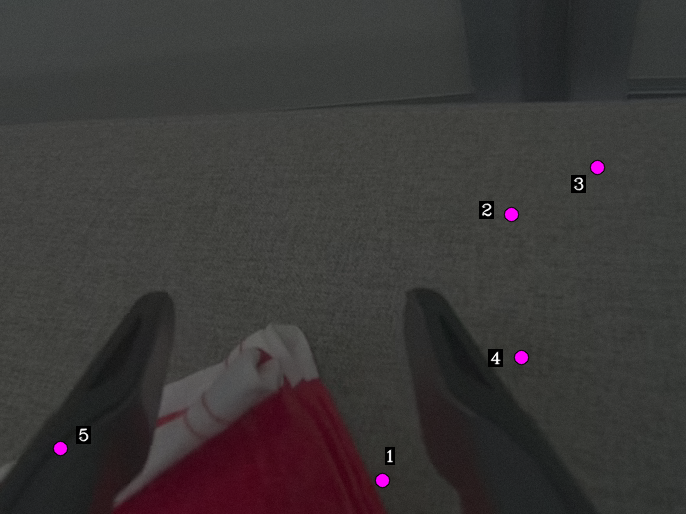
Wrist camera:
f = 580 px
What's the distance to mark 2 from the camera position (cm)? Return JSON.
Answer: {"result_cm": 15.3}
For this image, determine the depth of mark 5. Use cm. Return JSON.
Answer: {"result_cm": 6.9}
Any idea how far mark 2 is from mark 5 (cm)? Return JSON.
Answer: {"result_cm": 11.9}
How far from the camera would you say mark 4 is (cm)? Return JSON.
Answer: {"result_cm": 13.1}
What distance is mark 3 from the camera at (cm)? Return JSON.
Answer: {"result_cm": 15.6}
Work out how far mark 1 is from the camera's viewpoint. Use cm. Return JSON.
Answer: {"result_cm": 12.4}
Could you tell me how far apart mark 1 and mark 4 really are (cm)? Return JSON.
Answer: {"result_cm": 4.0}
